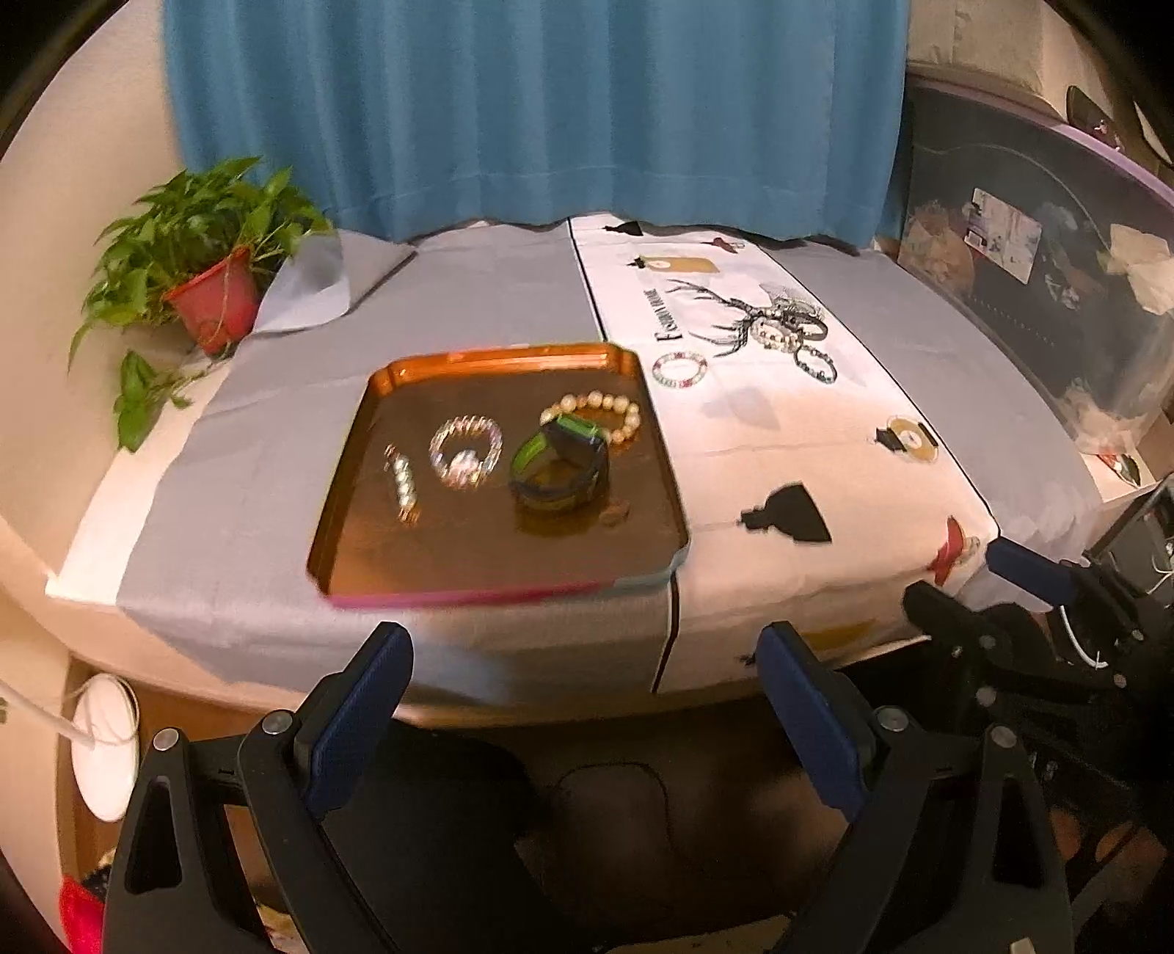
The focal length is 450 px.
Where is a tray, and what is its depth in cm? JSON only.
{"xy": [470, 548], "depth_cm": 29.1}
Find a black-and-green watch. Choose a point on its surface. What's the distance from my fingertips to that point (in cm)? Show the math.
Where the fingertips would meet: pixel (583, 616), depth: about 13.1 cm
Black-and-green watch: pixel (572, 439), depth: about 30.6 cm
Forward = object depth - fingertip depth = 30.6 - 13.1 = 17.5 cm
Right of the fingertips: about -0.8 cm
Down from the fingertips: about -7.5 cm
Straight-line distance = sqrt(forward^2 + right^2 + down^2) = sqrt(17.5^2 + (-0.8)^2 + (-7.5)^2) = 19.1 cm
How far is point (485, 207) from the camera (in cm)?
65.3
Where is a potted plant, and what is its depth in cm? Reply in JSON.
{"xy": [250, 227], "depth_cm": 35.5}
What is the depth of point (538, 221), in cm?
64.3
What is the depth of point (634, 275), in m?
0.55
